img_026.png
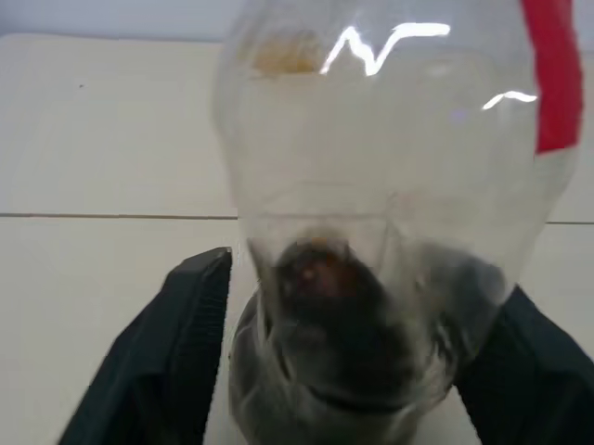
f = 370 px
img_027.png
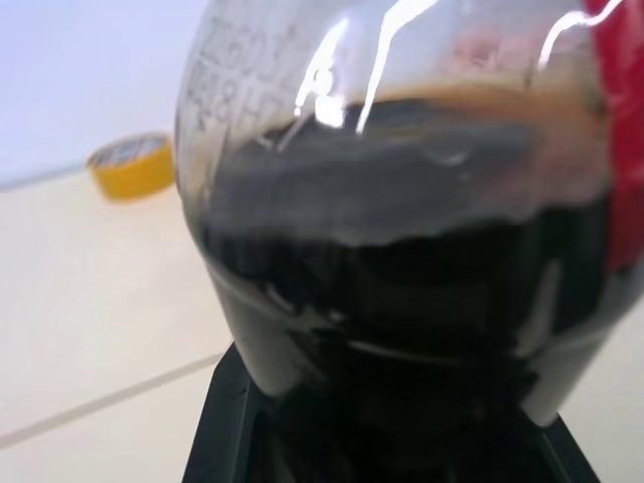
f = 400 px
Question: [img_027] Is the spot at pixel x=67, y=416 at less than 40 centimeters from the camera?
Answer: yes

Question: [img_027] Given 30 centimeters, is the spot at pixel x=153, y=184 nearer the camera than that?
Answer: no

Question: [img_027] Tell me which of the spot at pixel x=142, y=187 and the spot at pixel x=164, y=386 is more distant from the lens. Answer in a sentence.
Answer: In terms of distance to the camera, between the spot at pixel x=142, y=187 and the spot at pixel x=164, y=386 the larger belongs to the spot at pixel x=142, y=187.

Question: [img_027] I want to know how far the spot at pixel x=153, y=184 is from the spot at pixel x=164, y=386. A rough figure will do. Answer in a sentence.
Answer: From the spot at pixel x=153, y=184 to the spot at pixel x=164, y=386 it is 23 centimeters.

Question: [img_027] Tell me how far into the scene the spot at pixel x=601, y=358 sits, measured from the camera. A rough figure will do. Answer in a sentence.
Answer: From where the picture was taken, the spot at pixel x=601, y=358 is about 19 centimeters away.

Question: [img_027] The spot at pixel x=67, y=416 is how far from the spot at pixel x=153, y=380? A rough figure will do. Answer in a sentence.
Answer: Taking depth into account, the spot at pixel x=153, y=380 and the spot at pixel x=67, y=416 are 4 centimeters apart.

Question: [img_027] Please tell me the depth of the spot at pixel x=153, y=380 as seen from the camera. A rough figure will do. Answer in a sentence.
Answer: From where the picture was taken, the spot at pixel x=153, y=380 is about 22 centimeters away.

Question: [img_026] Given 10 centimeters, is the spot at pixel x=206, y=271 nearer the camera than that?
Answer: yes

